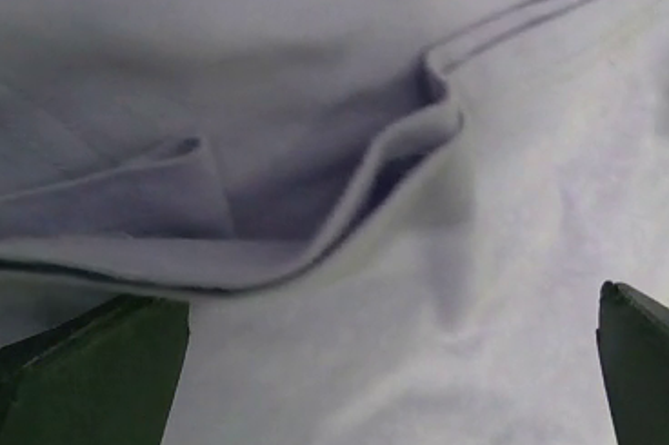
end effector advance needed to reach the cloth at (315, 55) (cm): 4
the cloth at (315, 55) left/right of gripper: left
